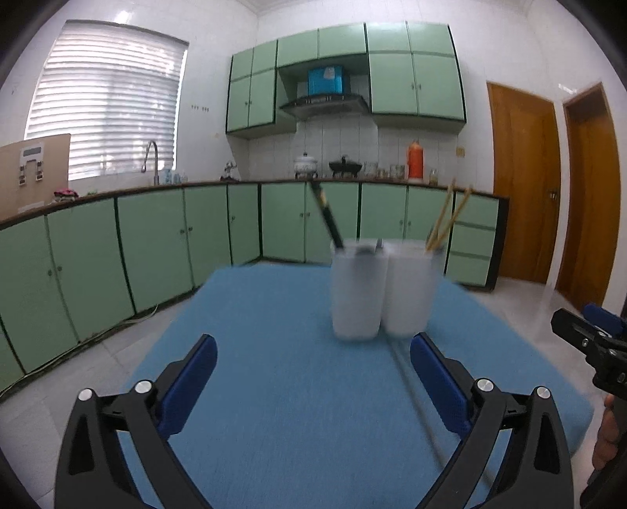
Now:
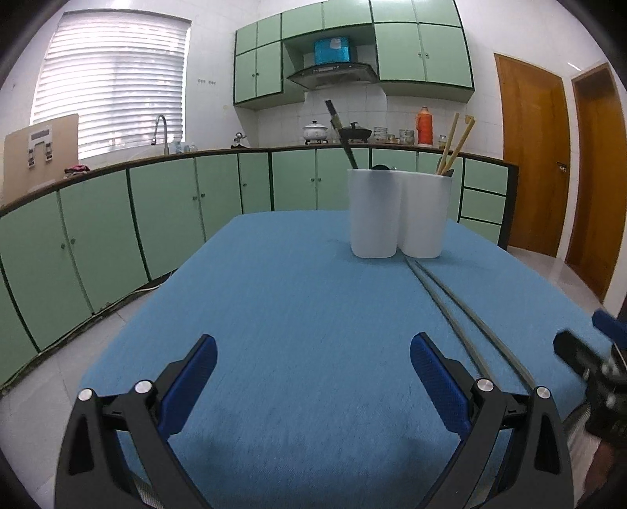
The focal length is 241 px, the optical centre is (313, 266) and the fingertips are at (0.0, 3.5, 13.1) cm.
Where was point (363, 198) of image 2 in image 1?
[347, 281]
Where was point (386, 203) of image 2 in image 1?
[369, 286]
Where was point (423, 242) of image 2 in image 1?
[408, 321]
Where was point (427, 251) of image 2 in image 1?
[411, 329]
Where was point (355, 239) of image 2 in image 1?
[337, 320]
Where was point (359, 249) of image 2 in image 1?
[341, 329]
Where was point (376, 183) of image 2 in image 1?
[361, 266]
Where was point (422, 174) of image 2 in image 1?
[410, 254]
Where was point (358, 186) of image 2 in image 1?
[343, 270]
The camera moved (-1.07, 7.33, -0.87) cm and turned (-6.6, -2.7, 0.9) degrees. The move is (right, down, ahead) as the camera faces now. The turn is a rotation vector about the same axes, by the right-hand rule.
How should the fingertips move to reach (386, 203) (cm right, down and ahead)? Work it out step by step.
Match in image 1: (369, 286)
Lens distortion: too large to triangulate
Depth ≈ 29.8 cm
Right of the camera ≈ 9.5 cm
Down from the camera ≈ -8.4 cm
From the fingertips = (right, down, depth) - fingertips = (9.5, -8.4, 29.8) - (0.0, 3.5, 13.1) = (9.5, -11.9, 16.7) cm
Between the fingers? no
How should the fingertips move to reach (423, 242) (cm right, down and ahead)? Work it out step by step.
Match in image 1: (408, 321)
Lens distortion: too large to triangulate
Depth ≈ 32.1 cm
Right of the camera ≈ 15.9 cm
Down from the camera ≈ -3.6 cm
From the fingertips = (right, down, depth) - fingertips = (15.9, -3.6, 32.1) - (0.0, 3.5, 13.1) = (15.9, -7.1, 19.0) cm
Between the fingers? no
